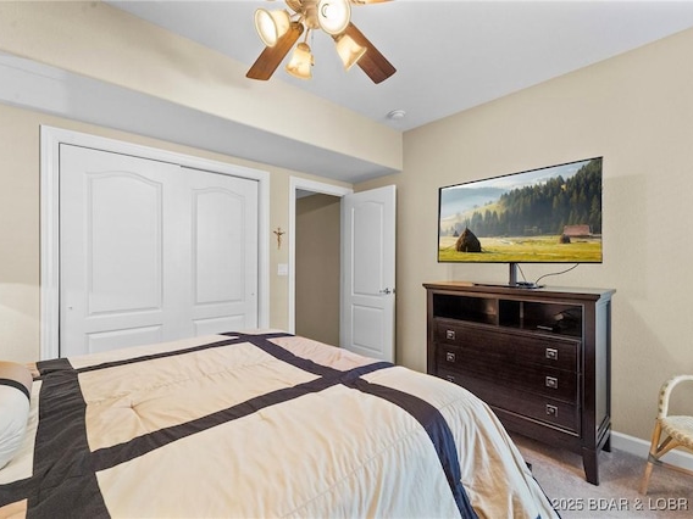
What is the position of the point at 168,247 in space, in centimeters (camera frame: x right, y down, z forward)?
(-147, -10, 269)

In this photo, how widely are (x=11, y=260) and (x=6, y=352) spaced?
1.88ft

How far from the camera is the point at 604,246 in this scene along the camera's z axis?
7.63 feet

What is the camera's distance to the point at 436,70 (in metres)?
2.42

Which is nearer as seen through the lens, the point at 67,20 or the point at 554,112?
the point at 67,20

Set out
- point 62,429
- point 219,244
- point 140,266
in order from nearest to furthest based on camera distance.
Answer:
1. point 62,429
2. point 140,266
3. point 219,244

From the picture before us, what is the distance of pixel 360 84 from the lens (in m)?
2.60

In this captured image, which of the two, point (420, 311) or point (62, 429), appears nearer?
point (62, 429)

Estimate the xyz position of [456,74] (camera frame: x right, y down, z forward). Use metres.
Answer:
(0.82, -1.37, 2.49)

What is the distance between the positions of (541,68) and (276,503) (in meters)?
3.00

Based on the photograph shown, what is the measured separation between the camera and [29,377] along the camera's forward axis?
1.11 meters

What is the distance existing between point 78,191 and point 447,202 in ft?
9.22

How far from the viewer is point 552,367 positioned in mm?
2047

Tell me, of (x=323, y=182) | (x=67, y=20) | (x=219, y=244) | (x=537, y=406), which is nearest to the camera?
(x=67, y=20)

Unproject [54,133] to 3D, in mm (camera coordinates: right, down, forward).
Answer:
(-1947, -841, 2136)

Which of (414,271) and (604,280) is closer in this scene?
(604,280)

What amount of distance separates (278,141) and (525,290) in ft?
6.88

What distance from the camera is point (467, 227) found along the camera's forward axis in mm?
2806

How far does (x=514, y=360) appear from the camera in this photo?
7.22 ft

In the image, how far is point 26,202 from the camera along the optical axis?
2.04m

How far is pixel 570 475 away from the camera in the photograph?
6.43ft

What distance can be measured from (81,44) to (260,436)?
2152 millimetres

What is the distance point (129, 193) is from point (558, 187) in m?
3.09
